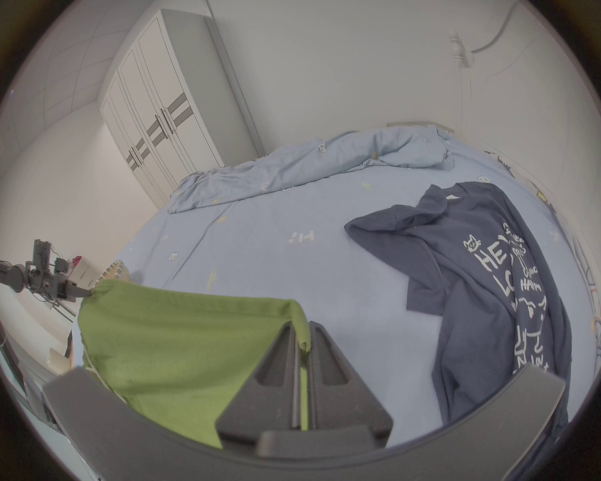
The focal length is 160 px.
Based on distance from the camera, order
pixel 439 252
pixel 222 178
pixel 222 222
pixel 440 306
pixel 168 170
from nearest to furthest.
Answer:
pixel 440 306
pixel 439 252
pixel 222 222
pixel 222 178
pixel 168 170

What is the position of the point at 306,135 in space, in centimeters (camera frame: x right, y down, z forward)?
(5.0, -90.4, 124.7)

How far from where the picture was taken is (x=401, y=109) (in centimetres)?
89.4

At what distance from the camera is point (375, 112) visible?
97.3cm

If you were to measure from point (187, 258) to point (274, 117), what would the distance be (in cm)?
137.5

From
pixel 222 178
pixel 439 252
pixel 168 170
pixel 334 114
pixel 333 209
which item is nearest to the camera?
pixel 439 252

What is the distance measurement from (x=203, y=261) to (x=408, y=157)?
63.1 centimetres

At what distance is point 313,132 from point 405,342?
1484mm

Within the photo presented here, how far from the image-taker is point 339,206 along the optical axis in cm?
35.5

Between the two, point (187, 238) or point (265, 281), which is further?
point (187, 238)

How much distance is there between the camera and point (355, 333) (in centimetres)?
16.7

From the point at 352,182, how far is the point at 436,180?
23.2 centimetres

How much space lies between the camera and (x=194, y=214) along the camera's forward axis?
60.6 centimetres

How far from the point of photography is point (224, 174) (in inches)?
25.86

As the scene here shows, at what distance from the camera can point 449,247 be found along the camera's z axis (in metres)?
0.185

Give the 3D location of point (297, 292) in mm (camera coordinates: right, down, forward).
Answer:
(-4, 74, 228)

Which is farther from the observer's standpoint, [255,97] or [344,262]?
[255,97]

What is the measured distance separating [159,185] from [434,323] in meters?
2.267

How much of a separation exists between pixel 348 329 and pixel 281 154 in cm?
66.0

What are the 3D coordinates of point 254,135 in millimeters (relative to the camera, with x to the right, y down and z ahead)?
(-429, -985, 1338)

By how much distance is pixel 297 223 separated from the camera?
0.349 m

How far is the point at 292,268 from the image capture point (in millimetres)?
263
